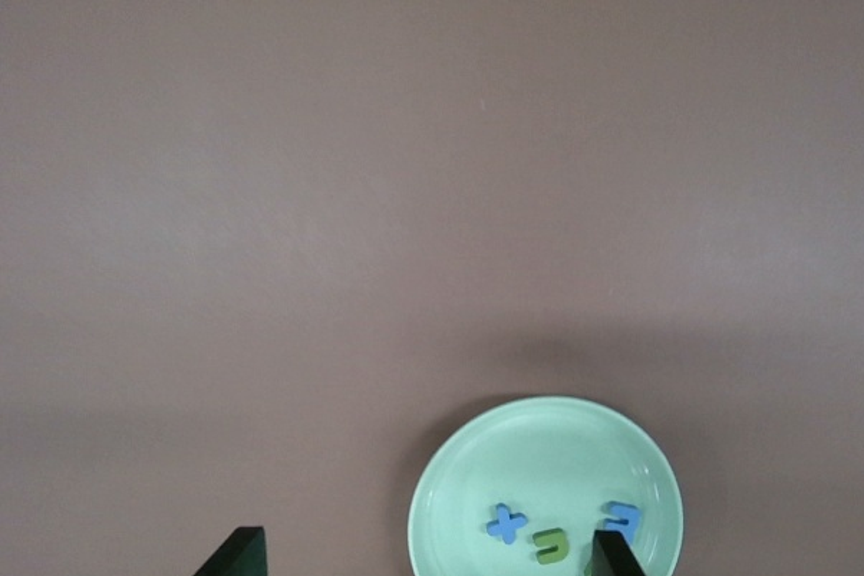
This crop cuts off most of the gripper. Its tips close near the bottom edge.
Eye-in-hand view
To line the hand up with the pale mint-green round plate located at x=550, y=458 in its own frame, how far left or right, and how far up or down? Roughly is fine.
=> Right: 7 cm, then down: 4 cm
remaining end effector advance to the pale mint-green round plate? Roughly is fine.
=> About 25 cm
